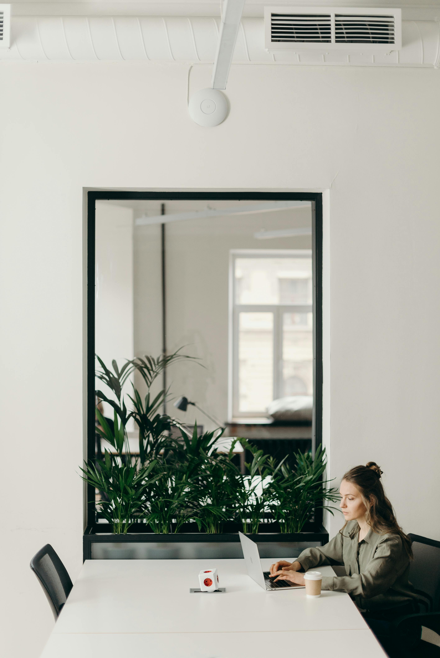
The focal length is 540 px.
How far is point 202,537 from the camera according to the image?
2871mm

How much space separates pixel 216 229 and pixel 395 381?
1.36 meters

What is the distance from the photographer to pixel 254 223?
10.5 ft

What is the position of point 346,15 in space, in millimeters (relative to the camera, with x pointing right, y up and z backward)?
(624, 1553, -2648)

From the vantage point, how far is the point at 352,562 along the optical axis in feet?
8.25

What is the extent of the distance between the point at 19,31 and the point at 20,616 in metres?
3.08

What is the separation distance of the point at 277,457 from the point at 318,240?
1.31 meters

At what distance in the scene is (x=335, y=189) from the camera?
3.01 meters

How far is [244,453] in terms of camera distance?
3162 millimetres

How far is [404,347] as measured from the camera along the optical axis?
301 cm

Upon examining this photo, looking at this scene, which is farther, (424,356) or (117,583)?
(424,356)

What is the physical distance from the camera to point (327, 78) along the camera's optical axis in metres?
3.01

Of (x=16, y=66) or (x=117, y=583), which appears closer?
(x=117, y=583)

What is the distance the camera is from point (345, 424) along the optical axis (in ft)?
9.82

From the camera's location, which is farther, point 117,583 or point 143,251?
point 143,251

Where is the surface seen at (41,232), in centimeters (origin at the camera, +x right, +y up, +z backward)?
(-99, 54, -297)

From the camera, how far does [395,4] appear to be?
300 centimetres

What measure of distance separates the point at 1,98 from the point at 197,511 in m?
2.52

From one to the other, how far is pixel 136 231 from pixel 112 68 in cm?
90

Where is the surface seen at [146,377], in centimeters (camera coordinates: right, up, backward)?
(-44, -29, -318)

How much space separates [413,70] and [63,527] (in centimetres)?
322
